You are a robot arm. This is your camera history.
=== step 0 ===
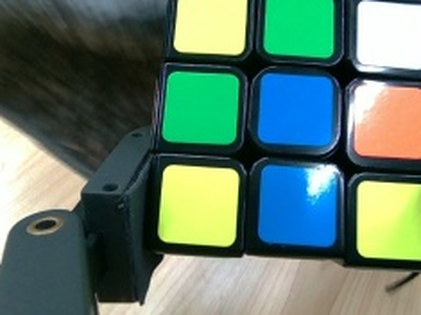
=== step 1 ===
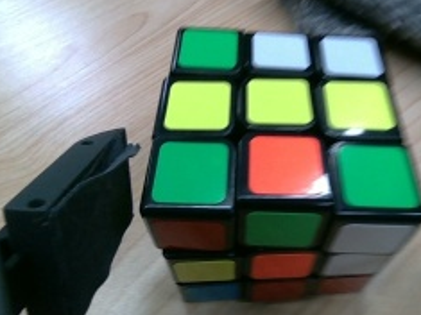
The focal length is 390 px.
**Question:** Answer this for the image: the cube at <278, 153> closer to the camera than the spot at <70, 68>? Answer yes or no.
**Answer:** yes

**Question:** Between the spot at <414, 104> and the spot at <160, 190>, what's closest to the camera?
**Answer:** the spot at <160, 190>

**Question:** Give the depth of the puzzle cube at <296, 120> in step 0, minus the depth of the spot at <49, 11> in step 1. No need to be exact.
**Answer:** -13cm

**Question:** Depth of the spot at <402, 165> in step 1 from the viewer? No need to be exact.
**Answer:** 7cm

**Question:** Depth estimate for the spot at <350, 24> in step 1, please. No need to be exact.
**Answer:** 18cm

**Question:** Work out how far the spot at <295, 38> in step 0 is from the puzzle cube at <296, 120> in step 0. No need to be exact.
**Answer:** 2cm

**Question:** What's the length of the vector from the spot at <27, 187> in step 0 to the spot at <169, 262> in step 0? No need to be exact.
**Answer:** 11cm

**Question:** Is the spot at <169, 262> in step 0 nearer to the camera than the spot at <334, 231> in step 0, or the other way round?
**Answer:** the spot at <334, 231> in step 0

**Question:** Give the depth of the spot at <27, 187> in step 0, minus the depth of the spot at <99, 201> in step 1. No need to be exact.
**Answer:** 18cm

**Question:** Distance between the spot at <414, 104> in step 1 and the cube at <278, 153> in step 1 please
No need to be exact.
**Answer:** 12cm

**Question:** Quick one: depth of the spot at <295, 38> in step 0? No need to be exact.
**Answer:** 9cm

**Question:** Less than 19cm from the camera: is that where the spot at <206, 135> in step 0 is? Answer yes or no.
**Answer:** yes

